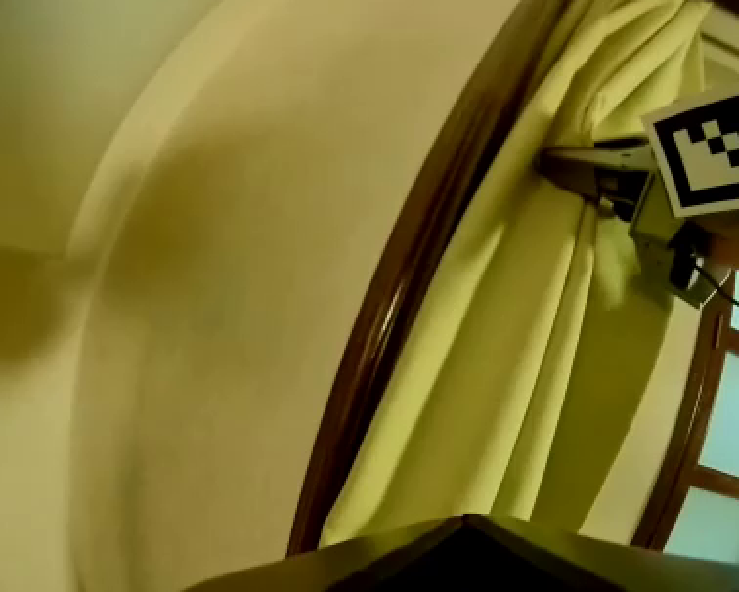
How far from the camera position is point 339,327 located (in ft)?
0.745

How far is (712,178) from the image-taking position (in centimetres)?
9.4

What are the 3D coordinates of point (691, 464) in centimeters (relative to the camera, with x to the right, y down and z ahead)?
(51.9, 25.7, 24.2)

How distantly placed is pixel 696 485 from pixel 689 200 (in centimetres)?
52.5

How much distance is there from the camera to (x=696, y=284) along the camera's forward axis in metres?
0.139

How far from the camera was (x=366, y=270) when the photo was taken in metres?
0.231

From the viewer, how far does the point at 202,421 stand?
0.236 meters

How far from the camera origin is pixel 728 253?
4.52 inches

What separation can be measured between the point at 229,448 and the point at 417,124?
1.027ft

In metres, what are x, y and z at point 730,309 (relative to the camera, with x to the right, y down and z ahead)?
(0.645, -0.024, 0.291)

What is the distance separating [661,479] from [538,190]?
502 millimetres

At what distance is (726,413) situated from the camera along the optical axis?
0.781 feet

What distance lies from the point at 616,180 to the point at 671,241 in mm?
63

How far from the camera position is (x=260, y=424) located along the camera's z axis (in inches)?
8.91

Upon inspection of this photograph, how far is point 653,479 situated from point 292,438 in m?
0.541

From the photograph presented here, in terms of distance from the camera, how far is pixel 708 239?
127 millimetres

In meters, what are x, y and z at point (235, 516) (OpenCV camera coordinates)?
(-0.132, 0.182, 0.219)

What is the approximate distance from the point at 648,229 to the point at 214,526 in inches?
17.33
